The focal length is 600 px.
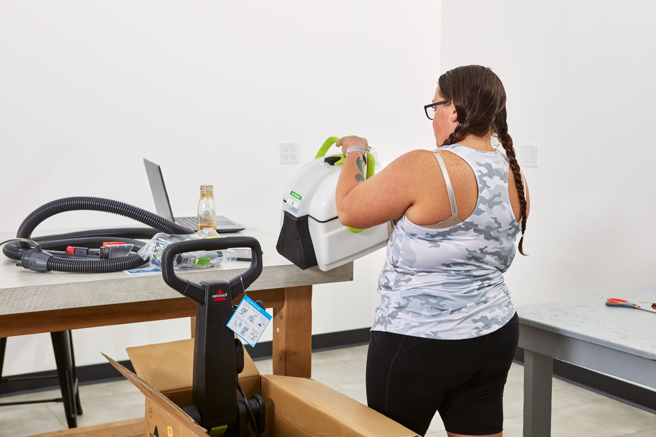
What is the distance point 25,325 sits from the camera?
134 cm

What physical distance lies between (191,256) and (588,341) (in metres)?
0.97

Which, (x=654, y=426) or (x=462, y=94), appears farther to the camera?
(x=654, y=426)

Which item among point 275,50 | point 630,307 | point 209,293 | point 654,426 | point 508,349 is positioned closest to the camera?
point 209,293

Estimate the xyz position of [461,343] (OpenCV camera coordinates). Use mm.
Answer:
(283, 265, 1275)

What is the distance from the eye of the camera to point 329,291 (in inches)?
137

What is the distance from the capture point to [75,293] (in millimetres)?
1301

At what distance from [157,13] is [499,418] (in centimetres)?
248

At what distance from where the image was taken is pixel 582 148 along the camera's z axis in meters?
2.84

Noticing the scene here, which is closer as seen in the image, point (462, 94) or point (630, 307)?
point (462, 94)

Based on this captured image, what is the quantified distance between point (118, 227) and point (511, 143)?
1.27 meters

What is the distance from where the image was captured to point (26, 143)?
2773mm

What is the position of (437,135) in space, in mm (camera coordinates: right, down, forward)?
(256, -193, 1401)

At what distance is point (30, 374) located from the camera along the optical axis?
2863 millimetres

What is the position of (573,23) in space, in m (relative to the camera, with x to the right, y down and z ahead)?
(1.16, -0.92, 2.85)

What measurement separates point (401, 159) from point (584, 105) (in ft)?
6.33

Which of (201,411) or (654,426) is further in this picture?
(654,426)

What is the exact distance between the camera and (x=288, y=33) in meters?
3.24

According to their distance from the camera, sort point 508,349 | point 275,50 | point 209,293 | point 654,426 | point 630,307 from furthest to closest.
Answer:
1. point 275,50
2. point 654,426
3. point 630,307
4. point 508,349
5. point 209,293

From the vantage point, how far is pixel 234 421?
1.25 meters

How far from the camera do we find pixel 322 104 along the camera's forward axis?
11.0 feet

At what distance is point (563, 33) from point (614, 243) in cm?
103

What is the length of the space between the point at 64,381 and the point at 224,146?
4.54ft
